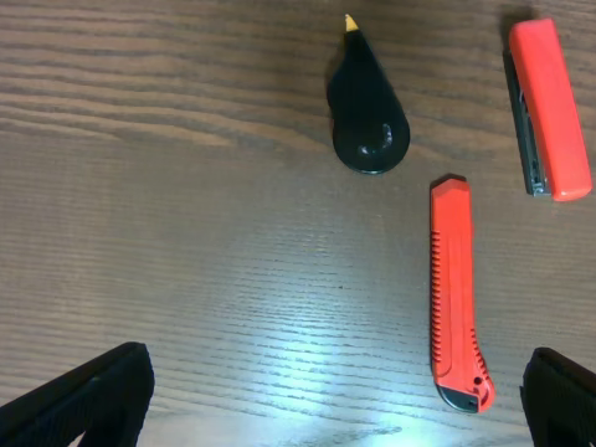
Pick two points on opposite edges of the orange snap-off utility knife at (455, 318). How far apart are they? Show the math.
Actual span: about 14.5 cm
Edge pixels: (439, 184), (467, 411)
Span in pixels = sqrt((467 - 439)^2 + (411 - 184)^2) = 229 px
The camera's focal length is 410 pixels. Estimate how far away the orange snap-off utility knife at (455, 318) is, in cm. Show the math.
Distance = focal length * actual span / span in pixels = 410 * 14.5 / 229 = 26.0 cm
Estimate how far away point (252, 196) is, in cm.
26.4
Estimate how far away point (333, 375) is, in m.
0.271
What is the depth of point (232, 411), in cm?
27.4
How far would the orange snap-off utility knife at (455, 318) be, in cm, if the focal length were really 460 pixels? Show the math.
Distance = focal length * actual span / span in pixels = 460 * 14.5 / 229 = 29.1 cm
